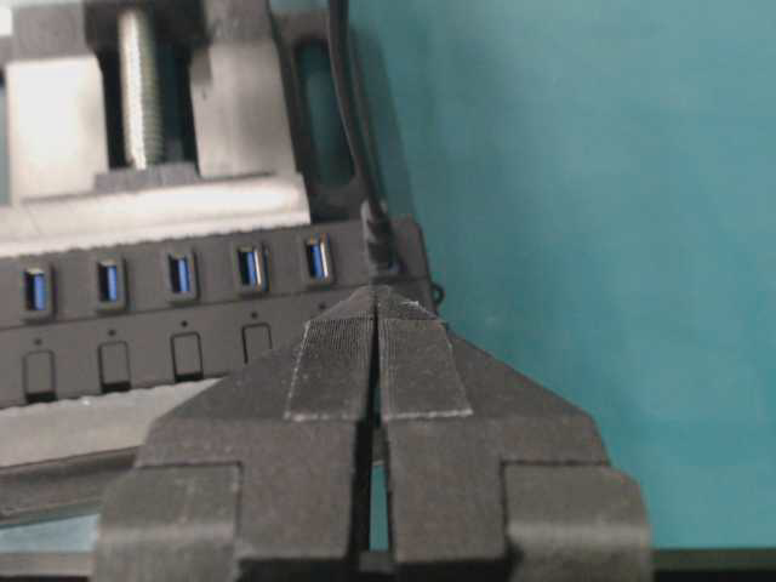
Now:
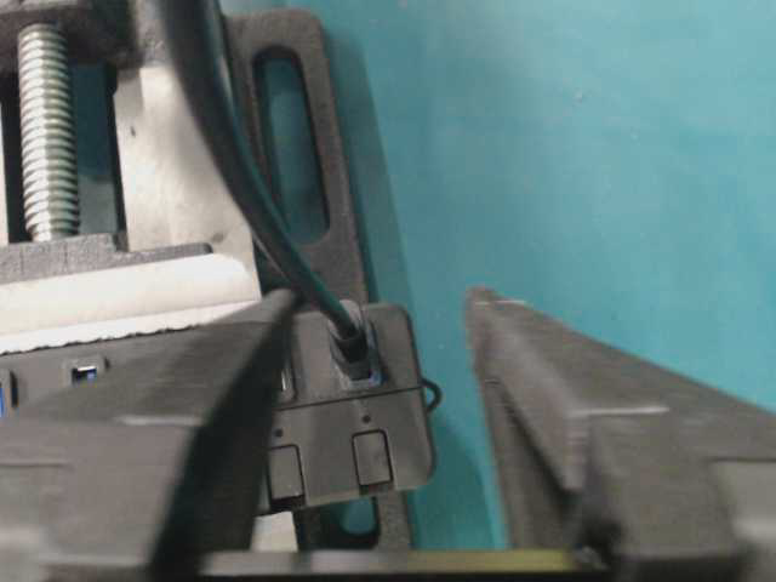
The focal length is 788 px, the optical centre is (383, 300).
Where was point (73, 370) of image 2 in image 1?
[169, 257]
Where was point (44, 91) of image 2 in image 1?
[140, 61]
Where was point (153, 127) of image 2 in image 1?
[219, 91]
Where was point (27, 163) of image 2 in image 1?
[128, 114]
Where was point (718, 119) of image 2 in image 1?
[670, 99]
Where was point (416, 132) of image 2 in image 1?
[424, 106]
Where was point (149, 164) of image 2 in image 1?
[217, 119]
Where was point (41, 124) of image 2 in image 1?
[139, 85]
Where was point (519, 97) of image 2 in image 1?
[508, 80]
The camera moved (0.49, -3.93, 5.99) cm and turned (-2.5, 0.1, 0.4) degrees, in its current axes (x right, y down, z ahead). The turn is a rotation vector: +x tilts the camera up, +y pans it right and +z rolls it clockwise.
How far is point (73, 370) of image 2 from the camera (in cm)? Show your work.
In image 1: (169, 257)
Lens distortion: small
Corrected for the turn = (169, 257) rotated by (2.5, -0.1, -0.4) degrees = (166, 224)
Disparity in y = 224 - 370 = -146 px
Pixels from centre = 224 - 300 = -76 px
Depth = (focal length * move down - pixels from centre * move ahead) / disparity = (788 * (-3.93) - (-76) * 5.99) / (-146) = (-3096.84 - (-455.24)) / (-146) = -2641.6 / (-146) = 18.1 cm
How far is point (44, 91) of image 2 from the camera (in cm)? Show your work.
In image 1: (140, 61)
Lens distortion: small
Corrected for the turn = (140, 61) rotated by (2.5, -0.1, -0.4) degrees = (133, 25)
Disparity in x = 133 - 44 = 89 px
Pixels from centre = 133 - 383 = -250 px
Depth = (focal length * move right - pixels from centre * move ahead) / disparity = (788 * 0.49 - (-250) * 5.99) / 89 = (386.12 - (-1497.5)) / 89 = 1883.62 / 89 = 21.2 cm
